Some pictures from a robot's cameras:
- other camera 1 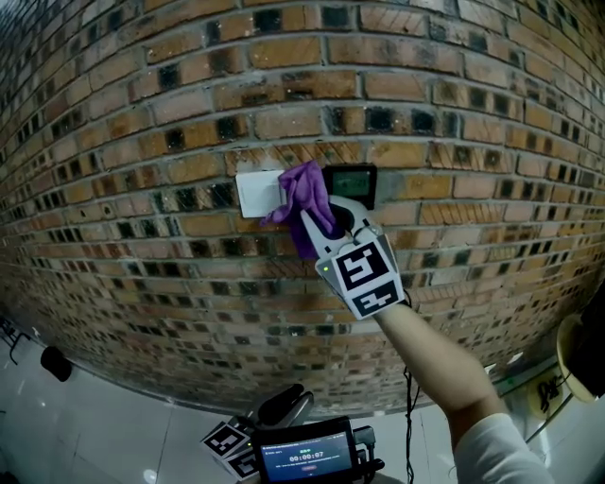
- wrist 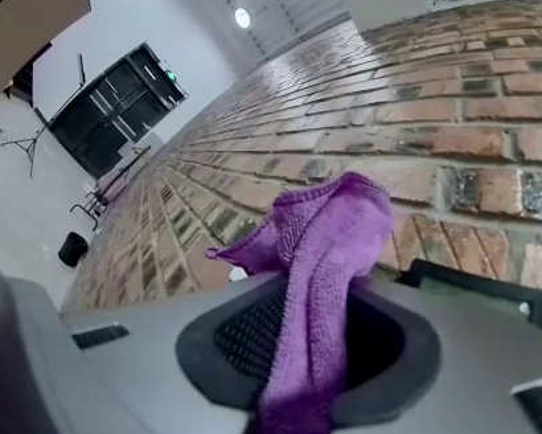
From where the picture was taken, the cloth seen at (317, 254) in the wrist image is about nine centimetres away.
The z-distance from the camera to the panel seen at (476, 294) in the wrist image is eight centimetres.
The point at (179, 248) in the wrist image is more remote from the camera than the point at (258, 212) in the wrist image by ten centimetres.
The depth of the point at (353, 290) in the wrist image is eight centimetres.
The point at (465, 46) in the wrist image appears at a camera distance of eighteen centimetres.
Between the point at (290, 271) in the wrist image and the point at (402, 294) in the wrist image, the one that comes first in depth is the point at (402, 294) in the wrist image.
